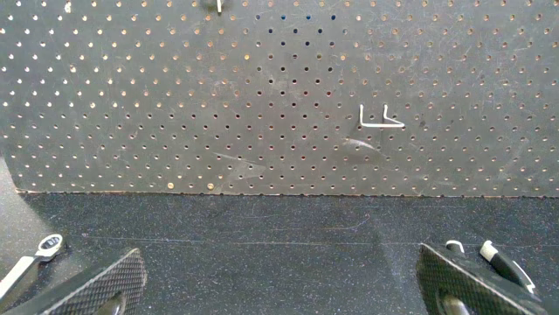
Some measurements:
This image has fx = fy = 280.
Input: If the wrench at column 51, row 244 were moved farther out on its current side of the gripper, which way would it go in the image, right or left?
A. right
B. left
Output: B.
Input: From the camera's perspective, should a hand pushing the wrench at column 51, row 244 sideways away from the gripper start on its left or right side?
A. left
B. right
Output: B.
